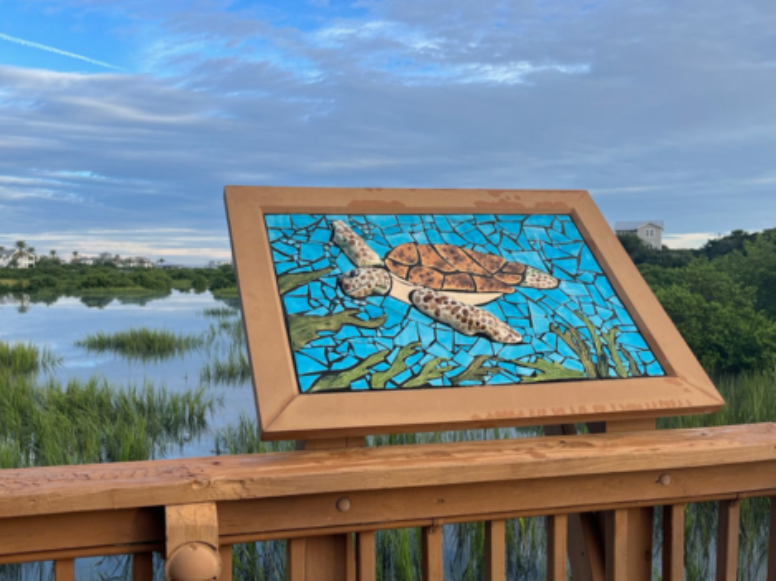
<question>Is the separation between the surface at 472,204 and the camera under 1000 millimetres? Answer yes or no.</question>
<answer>No</answer>
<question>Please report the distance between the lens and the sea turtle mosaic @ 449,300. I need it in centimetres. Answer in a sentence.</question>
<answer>The distance from the camera to the sea turtle mosaic @ 449,300 is 189.1 centimetres.</answer>
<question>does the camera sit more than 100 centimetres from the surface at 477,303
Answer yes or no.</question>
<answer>Yes</answer>
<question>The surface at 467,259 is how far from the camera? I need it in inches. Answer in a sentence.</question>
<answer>The estimated depth of the surface at 467,259 from the camera is 80.2 inches.</answer>
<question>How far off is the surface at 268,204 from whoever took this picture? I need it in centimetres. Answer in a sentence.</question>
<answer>The distance from the camera to the surface at 268,204 is 204.0 centimetres.</answer>
